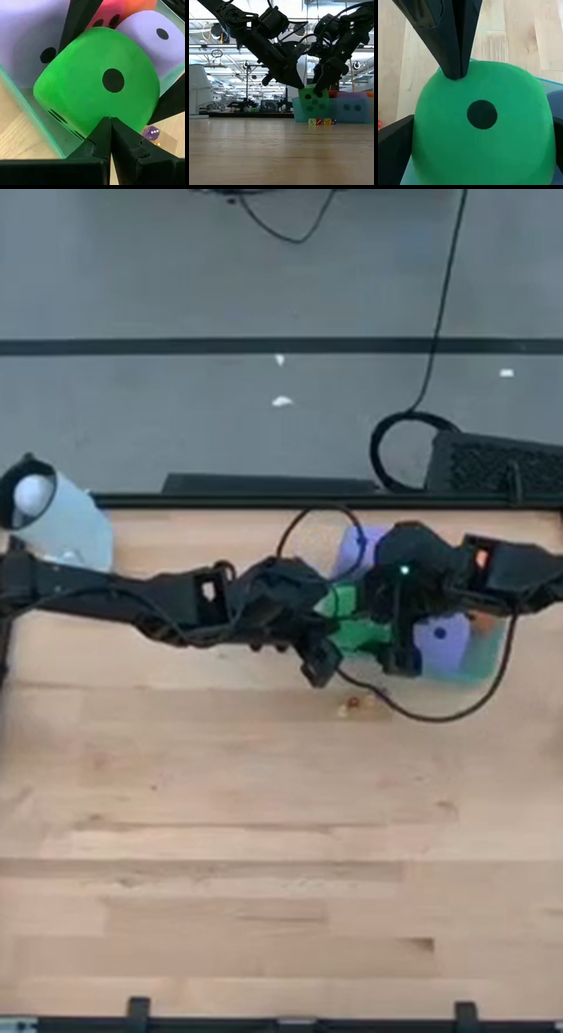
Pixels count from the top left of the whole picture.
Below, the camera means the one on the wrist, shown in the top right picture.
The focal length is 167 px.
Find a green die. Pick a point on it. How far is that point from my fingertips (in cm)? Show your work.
Where the fingertips would meet: pixel (479, 122), depth ≈ 10.9 cm
Green die: pixel (483, 123), depth ≈ 8.0 cm
Forward = object depth − fingertip depth = 8.0 − 10.9 = -2.9 cm
Right of the fingertips ≈ -0.1 cm
Down from the fingertips ≈ -0.4 cm
Straight-line distance = √(forward² + right² + down²) = √((-2.9)² + (-0.1)² + (-0.4)²) = 2.9 cm
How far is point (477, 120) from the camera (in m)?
0.081
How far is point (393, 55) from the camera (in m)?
0.211
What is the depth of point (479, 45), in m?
0.235
